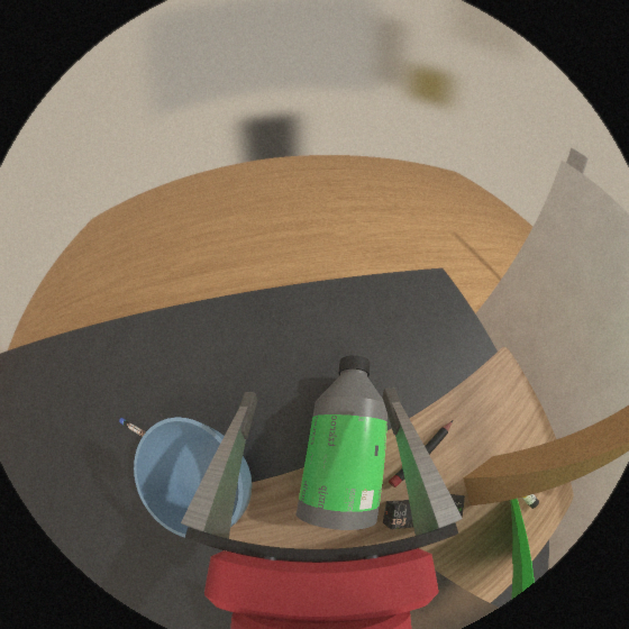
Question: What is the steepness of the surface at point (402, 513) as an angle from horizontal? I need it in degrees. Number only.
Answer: 0

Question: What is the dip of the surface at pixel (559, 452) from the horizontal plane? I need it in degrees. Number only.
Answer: 90

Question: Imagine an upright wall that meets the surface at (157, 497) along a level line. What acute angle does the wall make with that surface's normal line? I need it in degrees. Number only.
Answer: 85

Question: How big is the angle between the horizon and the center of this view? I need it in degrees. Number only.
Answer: 53

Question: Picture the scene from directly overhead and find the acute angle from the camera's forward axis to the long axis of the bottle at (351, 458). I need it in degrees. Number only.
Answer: 8

